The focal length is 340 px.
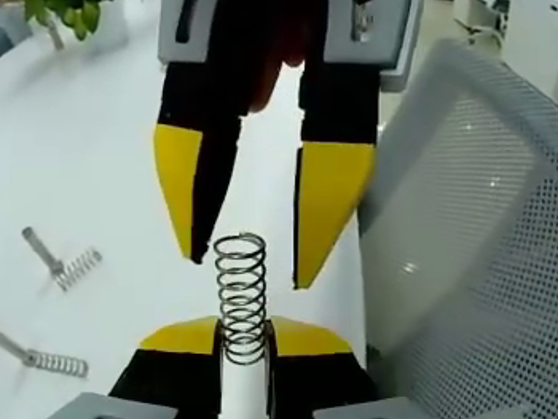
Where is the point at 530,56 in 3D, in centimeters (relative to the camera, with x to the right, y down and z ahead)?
(181.7, -98.3, 171.1)

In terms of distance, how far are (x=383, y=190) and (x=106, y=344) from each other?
0.279m

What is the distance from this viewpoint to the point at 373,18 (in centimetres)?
8.2

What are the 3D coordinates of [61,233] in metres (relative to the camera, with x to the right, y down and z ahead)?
(-0.224, 0.032, 0.298)

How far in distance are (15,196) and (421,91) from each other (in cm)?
47.6

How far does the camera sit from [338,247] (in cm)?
28.0

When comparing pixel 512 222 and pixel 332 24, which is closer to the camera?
pixel 332 24

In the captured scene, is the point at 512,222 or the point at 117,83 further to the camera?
the point at 117,83

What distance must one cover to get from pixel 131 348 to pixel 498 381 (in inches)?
10.24

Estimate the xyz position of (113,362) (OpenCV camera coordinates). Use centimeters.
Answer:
(-12.0, 12.0, 21.5)

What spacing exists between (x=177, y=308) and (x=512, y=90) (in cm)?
28.9

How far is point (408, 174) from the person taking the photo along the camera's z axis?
28.5cm

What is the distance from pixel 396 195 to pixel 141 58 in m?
0.574

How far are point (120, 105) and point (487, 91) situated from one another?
48.5 centimetres

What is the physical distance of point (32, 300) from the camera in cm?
24.5

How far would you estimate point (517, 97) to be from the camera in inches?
6.84

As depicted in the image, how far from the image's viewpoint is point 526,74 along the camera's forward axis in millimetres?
1805

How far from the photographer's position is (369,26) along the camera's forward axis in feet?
0.279

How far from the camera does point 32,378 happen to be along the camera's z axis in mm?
195

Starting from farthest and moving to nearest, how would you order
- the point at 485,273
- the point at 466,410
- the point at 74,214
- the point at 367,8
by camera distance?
the point at 74,214 → the point at 485,273 → the point at 466,410 → the point at 367,8

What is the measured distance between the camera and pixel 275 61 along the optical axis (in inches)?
4.85

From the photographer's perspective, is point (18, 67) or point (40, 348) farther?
point (18, 67)

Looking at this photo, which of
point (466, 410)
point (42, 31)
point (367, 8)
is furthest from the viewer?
point (42, 31)
